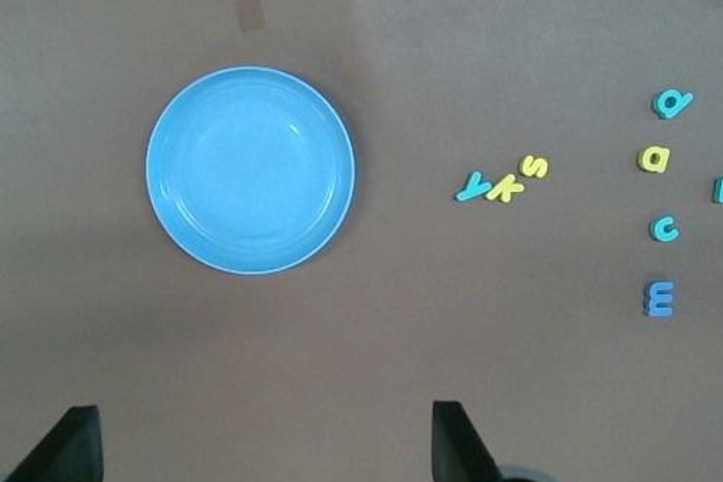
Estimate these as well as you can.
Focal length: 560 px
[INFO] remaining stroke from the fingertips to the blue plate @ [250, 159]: 0.387 metres.
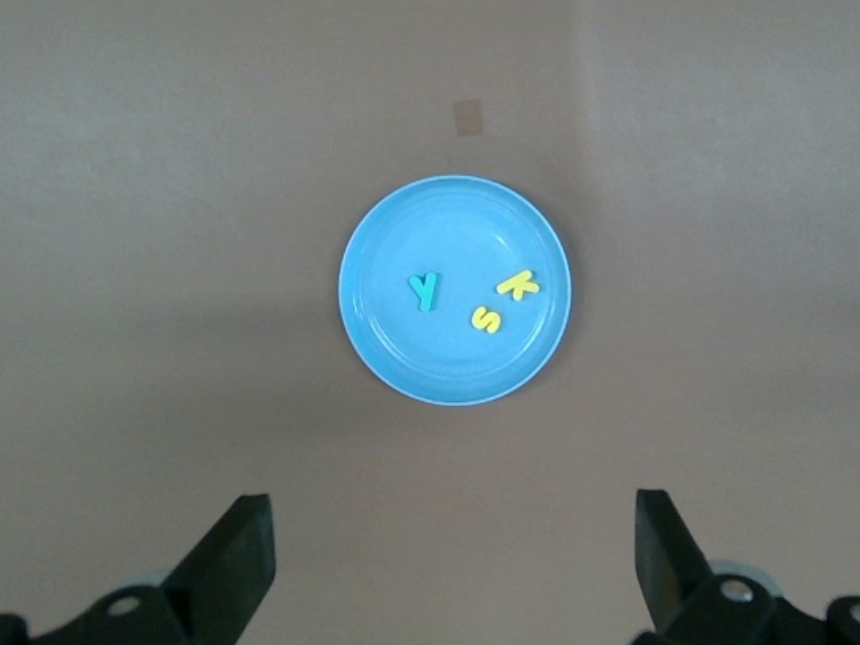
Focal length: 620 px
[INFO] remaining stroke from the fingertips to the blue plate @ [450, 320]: 0.377 metres.
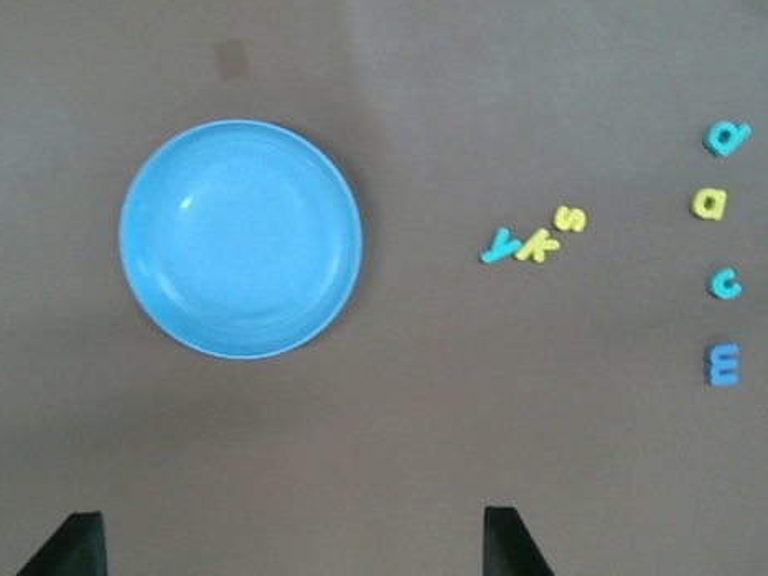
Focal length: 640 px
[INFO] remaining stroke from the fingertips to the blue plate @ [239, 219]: 0.382 metres.
